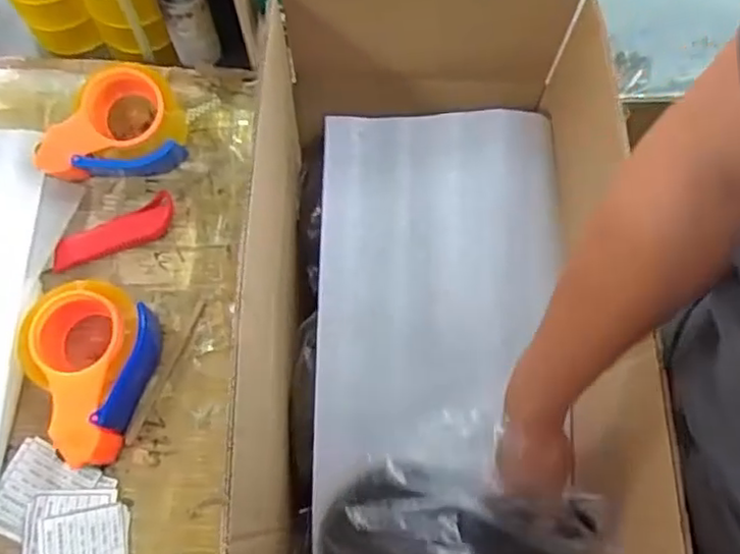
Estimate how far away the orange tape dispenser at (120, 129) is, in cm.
68.6
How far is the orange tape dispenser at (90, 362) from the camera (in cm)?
61.2
